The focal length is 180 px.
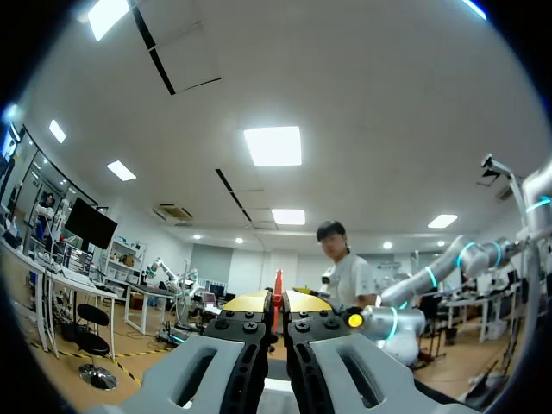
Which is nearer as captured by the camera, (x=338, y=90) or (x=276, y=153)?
(x=338, y=90)

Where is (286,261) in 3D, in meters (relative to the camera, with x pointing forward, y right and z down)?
(5.332, 0.200, 1.445)

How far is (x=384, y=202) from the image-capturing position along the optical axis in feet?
9.34

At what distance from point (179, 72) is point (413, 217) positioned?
4.61 meters

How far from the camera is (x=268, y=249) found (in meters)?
5.47

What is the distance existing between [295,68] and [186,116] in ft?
4.04

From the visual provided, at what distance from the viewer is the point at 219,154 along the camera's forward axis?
216.6cm

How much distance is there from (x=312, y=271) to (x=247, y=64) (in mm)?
5160

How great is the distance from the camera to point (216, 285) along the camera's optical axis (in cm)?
531.1

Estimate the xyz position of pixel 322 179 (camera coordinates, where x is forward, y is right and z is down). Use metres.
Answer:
(2.498, 0.592, -0.473)

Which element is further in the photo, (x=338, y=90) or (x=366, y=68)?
(x=338, y=90)

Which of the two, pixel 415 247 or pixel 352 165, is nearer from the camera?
pixel 352 165

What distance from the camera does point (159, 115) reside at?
4.973 feet

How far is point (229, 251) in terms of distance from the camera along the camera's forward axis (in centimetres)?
574.9

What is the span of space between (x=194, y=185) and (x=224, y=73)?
6.710ft

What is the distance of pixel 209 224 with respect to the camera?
4377 mm

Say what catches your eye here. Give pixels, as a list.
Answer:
- red strip [278,285]

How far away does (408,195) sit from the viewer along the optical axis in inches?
101.19
